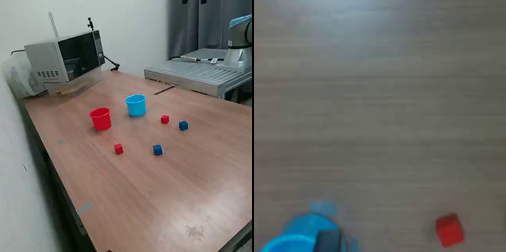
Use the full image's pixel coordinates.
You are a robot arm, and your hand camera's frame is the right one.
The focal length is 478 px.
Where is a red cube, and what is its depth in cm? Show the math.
Location: (449, 229)
Opposite edges: (437, 235), (461, 225)
Apparent size = sqrt((461 - 437)**2 + (235 - 225)**2) = 26 px
Physical size ~ 3.0 cm
Depth = focal length * physical size / apparent size = 478 * 3.0 / 26 = 55.2 cm
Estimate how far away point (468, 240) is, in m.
0.586
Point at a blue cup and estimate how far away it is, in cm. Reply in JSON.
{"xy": [290, 248], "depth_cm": 60.0}
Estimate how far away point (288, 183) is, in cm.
59.7
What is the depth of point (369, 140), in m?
0.579
